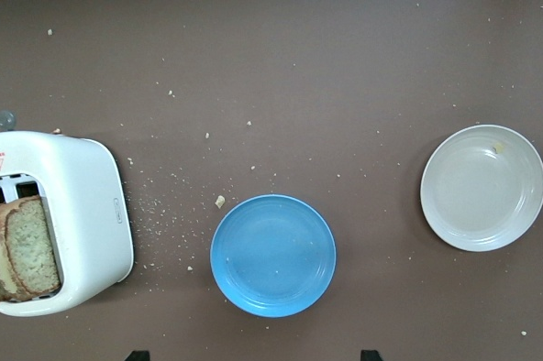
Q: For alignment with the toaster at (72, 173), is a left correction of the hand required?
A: Yes
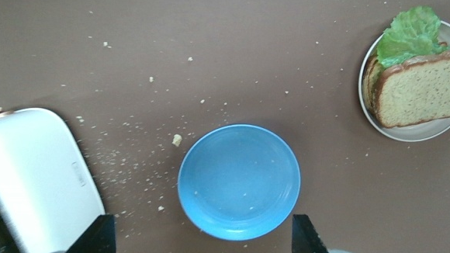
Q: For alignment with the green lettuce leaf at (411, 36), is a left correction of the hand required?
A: No
